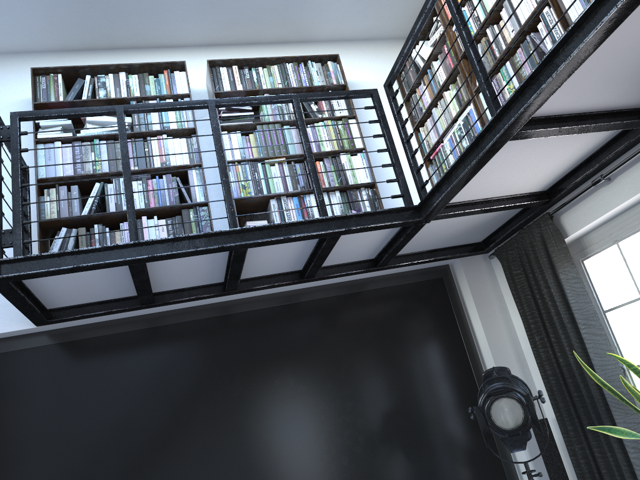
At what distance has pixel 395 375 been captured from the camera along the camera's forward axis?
12.6ft

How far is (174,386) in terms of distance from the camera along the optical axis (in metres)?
3.52

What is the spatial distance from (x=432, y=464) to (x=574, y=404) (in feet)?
3.23

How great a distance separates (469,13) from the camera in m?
3.66

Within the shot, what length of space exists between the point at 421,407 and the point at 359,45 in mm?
3018

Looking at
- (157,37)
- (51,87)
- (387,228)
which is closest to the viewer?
(387,228)

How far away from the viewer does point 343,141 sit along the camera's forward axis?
4.08m

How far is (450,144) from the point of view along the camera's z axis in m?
4.05

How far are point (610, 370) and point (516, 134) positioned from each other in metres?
1.59

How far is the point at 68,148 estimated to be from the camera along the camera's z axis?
3.61 metres

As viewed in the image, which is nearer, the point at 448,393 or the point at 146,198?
the point at 146,198

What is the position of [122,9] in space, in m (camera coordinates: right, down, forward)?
(-1.41, -1.50, 3.97)

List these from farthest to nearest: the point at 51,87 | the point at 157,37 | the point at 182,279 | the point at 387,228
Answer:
the point at 157,37, the point at 51,87, the point at 182,279, the point at 387,228

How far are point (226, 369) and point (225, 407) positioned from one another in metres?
0.24

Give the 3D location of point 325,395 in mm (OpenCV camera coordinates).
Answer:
(35, 1183, 3692)

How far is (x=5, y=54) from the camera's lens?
161 inches

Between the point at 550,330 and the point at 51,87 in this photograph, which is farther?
the point at 51,87

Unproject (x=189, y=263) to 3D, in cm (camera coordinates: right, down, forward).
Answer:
(-75, 26, 318)

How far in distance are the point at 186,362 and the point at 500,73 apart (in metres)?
2.70

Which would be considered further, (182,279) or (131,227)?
(182,279)

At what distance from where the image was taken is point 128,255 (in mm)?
2754

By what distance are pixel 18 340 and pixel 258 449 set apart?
164cm

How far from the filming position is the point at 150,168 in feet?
12.0
